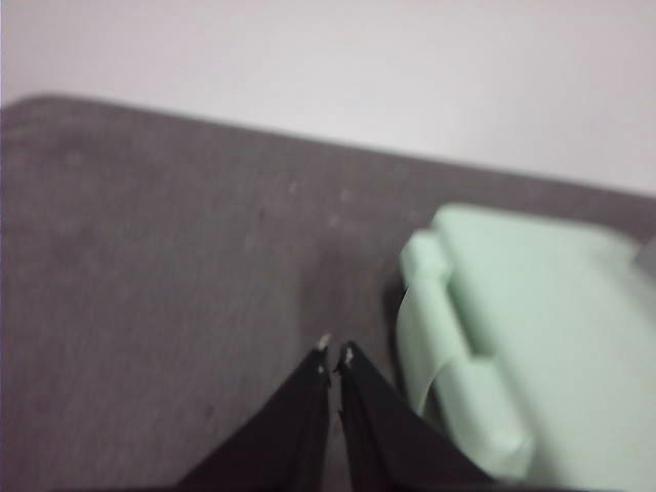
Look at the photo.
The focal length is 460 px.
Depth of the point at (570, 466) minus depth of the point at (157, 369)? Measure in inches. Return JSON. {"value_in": -4.4}
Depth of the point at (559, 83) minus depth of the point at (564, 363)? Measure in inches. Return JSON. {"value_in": 18.5}
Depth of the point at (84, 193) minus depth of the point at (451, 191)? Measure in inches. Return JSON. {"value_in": -7.5}
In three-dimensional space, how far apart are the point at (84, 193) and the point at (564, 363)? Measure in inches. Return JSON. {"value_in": 16.7}
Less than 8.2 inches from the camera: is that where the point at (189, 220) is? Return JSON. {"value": false}
